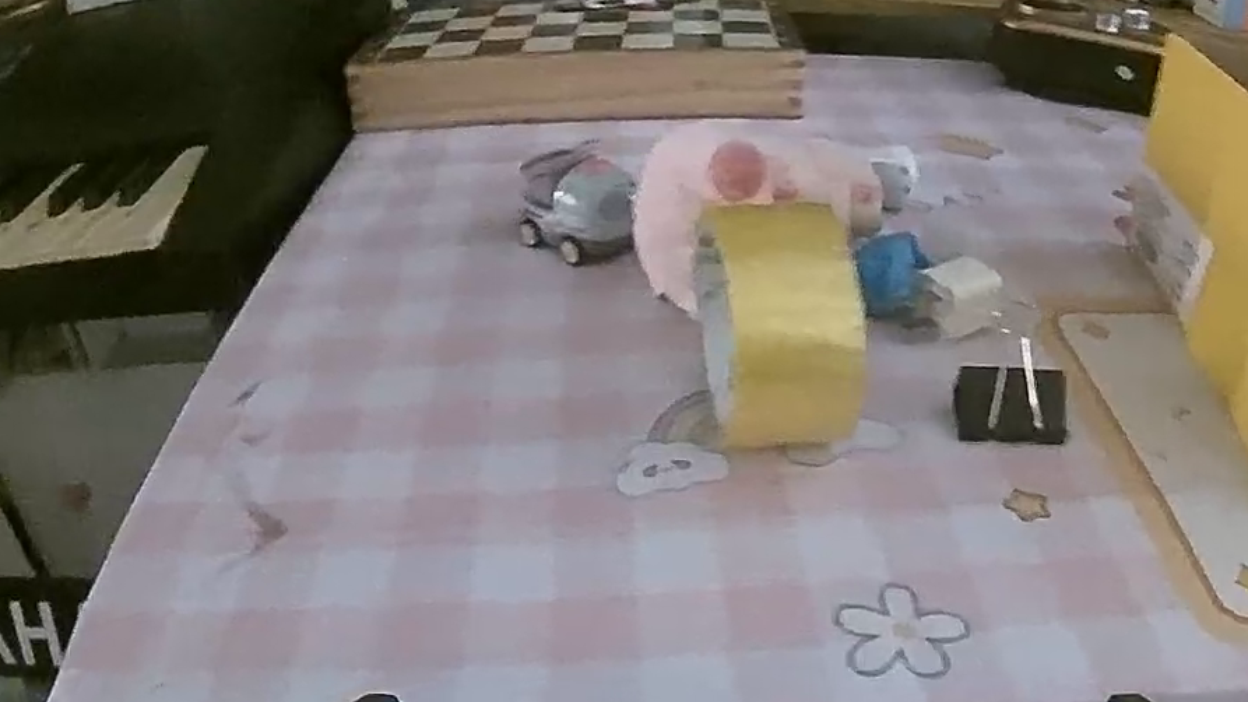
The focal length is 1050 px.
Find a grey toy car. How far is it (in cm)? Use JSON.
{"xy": [579, 209], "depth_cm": 46.0}
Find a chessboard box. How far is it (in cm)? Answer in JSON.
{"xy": [579, 55], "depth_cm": 59.0}
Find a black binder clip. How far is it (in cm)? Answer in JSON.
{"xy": [1012, 404], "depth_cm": 37.5}
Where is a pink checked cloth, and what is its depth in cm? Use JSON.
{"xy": [565, 562], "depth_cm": 32.5}
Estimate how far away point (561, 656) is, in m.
0.296
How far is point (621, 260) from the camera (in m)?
0.476
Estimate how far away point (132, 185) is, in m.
0.519
